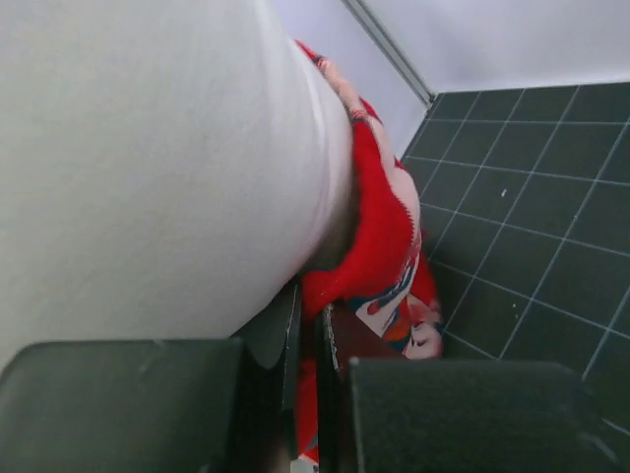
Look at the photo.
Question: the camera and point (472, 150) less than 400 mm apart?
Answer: No.

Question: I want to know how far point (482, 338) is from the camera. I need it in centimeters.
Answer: 61.8 cm.

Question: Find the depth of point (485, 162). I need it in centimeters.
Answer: 77.2 cm.

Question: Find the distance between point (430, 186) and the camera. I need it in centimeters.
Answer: 84.5 cm.

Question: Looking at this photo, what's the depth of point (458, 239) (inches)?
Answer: 28.9 in.

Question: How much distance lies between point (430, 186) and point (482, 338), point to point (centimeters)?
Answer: 35.6 cm.

